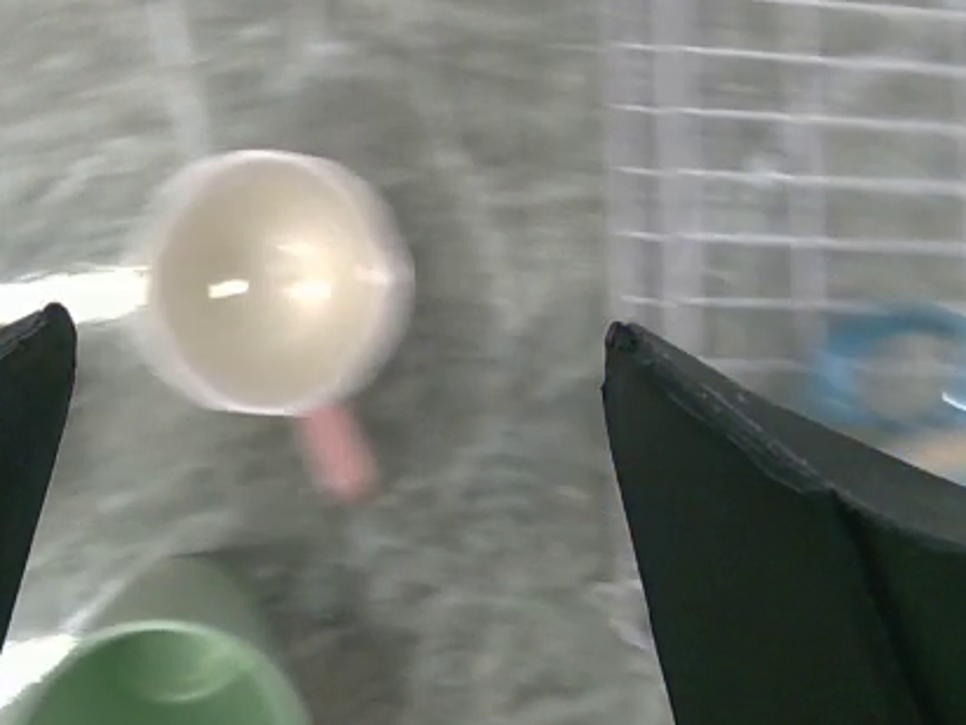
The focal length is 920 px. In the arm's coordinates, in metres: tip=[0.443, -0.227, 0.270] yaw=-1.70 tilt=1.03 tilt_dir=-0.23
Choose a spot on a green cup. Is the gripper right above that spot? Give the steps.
Green cup: at (172, 698)
Where the gripper would land: (266, 352)
Offset right in the picture ≈ -0.034 m
Offset up in the picture ≈ -0.143 m
Picture right, in the arm's axes = (cos(yaw), sin(yaw)) = (cos(-1.70), sin(-1.70)) = (-0.129, -0.992)
Picture up, in the arm's axes = (-sin(yaw), cos(yaw)) = (0.992, -0.129)
Move = offset right × picture right + offset up × picture up = -0.034 × (-0.129, -0.992) + (-0.143) × (0.992, -0.129) = (-0.137, 0.052) m
New position = tip + move = (0.443, -0.227) + (-0.137, 0.052) = (0.306, -0.175) m
Length of the move = √((-0.137)² + 0.052²) = 0.147 m
Lined up (within 0.02 m)? 0.147 ≥ 0.02, so no
